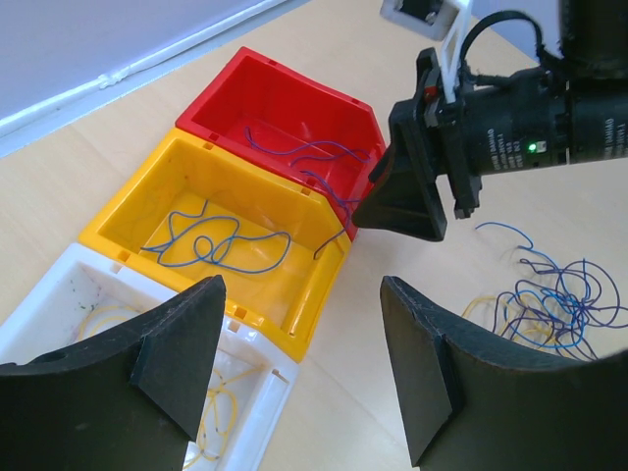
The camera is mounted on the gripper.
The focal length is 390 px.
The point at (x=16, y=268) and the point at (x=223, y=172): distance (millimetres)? ~188 millimetres
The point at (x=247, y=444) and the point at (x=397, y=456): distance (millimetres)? ~133 millimetres
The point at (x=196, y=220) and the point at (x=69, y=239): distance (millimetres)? ~109 millimetres
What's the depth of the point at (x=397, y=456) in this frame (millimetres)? ~316 millimetres
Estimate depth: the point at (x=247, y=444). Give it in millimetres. ~261 millimetres
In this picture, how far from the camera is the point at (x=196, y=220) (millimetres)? ~362 millimetres
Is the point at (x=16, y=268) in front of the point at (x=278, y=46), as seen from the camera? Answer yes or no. yes
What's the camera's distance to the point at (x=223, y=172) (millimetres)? ~324 millimetres
